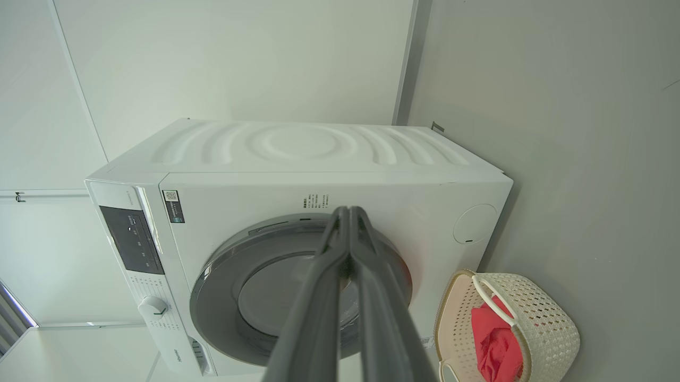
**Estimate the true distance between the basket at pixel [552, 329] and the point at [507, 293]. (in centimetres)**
roughly 8.6 cm

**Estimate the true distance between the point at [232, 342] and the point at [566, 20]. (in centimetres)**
roughly 94.1 cm

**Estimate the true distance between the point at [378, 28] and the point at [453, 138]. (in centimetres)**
roughly 45.6 cm

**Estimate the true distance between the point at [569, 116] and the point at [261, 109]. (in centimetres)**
roughly 86.7 cm

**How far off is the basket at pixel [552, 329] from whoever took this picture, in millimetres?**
roughly 418 mm

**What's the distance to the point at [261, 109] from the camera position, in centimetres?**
roughly 92.9 cm

